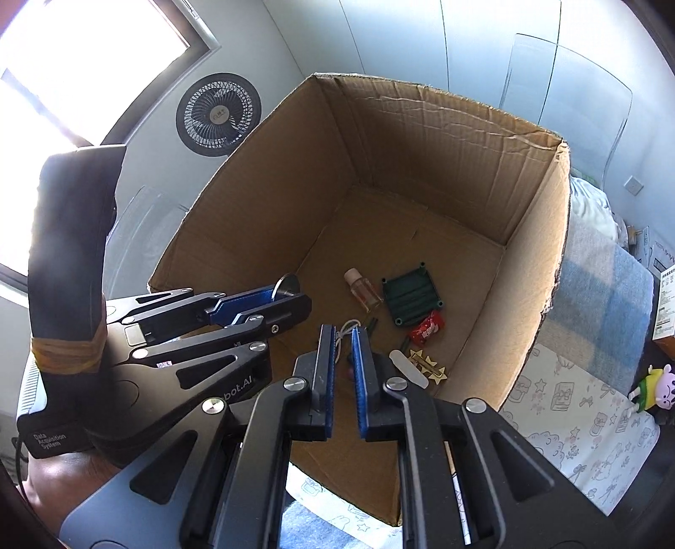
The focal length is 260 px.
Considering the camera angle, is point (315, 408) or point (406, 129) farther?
point (406, 129)

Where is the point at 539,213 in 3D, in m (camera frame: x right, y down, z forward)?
(0.178, -0.047, 0.177)

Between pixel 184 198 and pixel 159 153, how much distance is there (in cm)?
26.5

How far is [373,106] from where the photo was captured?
0.824 feet

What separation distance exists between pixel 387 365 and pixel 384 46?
124.4 centimetres

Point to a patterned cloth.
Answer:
[582, 422]

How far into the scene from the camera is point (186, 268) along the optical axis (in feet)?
0.750

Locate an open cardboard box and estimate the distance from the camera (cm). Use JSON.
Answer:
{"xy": [532, 270], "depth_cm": 14.9}

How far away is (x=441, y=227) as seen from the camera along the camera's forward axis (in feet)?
1.146

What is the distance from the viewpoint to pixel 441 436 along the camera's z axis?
0.055 m

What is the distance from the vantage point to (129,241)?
650 mm

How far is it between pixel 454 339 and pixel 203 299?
0.284 meters

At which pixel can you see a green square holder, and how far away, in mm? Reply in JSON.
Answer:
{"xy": [411, 300], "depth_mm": 320}

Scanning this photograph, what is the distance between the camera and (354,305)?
348mm

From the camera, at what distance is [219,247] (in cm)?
25.5

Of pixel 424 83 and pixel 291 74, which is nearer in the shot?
pixel 424 83

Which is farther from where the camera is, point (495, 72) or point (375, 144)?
point (495, 72)

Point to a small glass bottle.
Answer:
[363, 289]

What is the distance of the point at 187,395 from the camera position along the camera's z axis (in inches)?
2.74

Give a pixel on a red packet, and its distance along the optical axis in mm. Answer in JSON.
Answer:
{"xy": [428, 327], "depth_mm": 294}

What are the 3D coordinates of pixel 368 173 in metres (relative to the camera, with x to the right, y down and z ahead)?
(0.045, -0.143, 0.382)

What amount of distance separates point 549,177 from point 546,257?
0.097 metres
